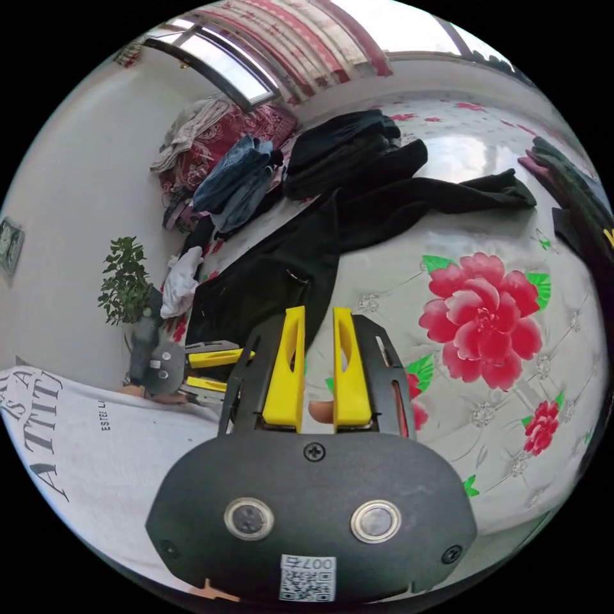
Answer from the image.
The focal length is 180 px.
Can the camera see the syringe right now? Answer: No
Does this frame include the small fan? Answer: No
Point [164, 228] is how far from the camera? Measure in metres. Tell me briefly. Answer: The depth is 1.019m.
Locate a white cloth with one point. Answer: [179, 281]
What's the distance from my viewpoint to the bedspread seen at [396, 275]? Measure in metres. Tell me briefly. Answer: 0.299m or so.
